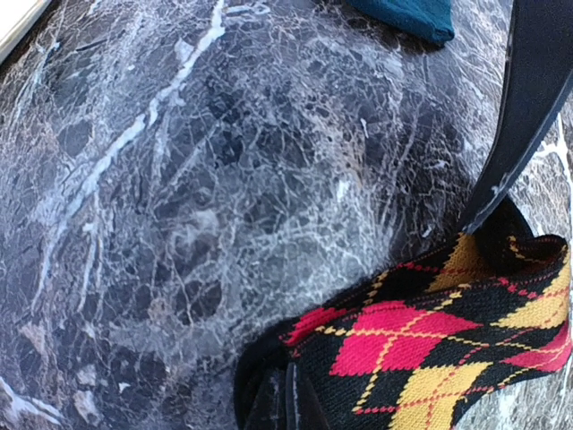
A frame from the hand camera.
**How far is it from the surface at (432, 297) over to the surface at (368, 116)? Measure in cm.**
7.7 centimeters.

**Can you estimate how far the surface at (509, 122) is from the surface at (345, 286)? Measure in cm.**
7.9 centimeters.

**Depth estimate for the surface at (432, 297), please. Measure in cm.**
8.5 centimeters.

**Say whether the surface at (509, 122) sits closer to the lens than the surface at (368, 116) does.**
Yes.

**Can you tell how far the surface at (345, 286) is from the camera? Measure in cm.**
11.1 centimeters.

**Estimate the true distance between the surface at (232, 235) and the surface at (439, 142). Measure in cm.**
9.9 centimeters.

**what depth is the surface at (444, 44) at
Measure in cm.**
13.4 centimeters.

